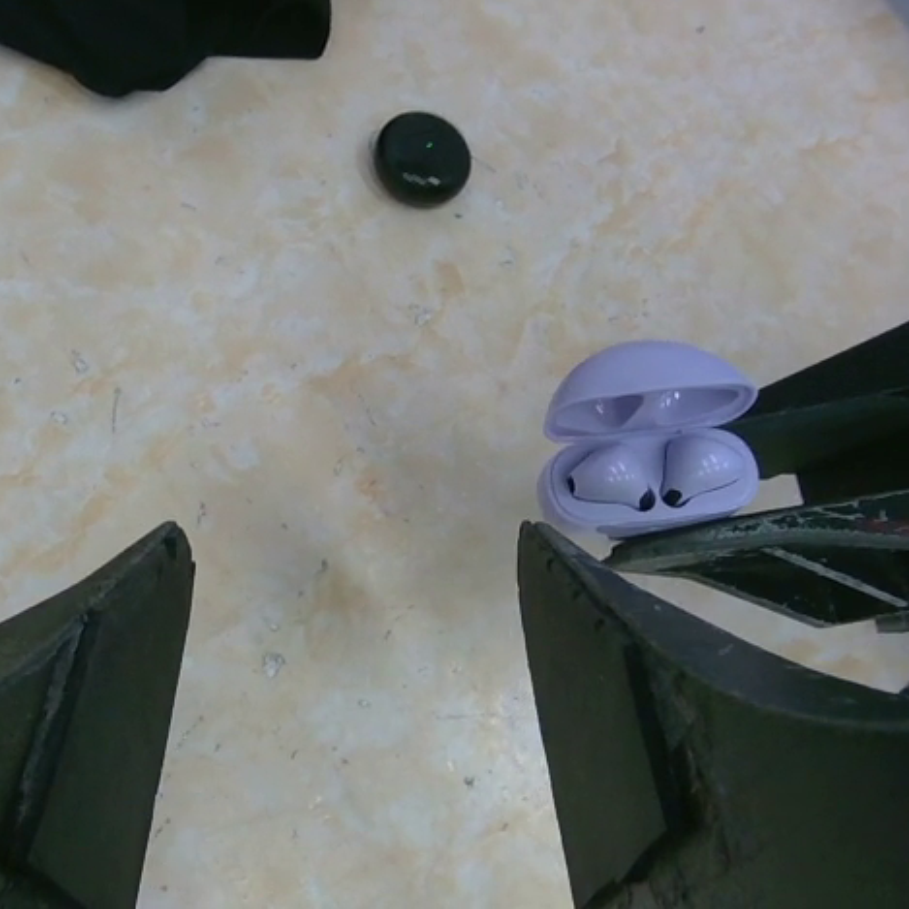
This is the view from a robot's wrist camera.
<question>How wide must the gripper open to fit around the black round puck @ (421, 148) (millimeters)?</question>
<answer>about 47 millimeters</answer>
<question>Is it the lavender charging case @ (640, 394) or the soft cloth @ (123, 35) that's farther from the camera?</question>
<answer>the soft cloth</answer>
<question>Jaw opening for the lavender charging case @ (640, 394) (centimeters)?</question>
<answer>about 4.0 centimeters</answer>
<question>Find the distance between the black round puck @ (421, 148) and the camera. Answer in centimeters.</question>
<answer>about 36.1 centimeters</answer>
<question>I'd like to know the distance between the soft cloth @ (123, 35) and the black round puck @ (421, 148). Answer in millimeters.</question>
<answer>about 142 millimeters</answer>
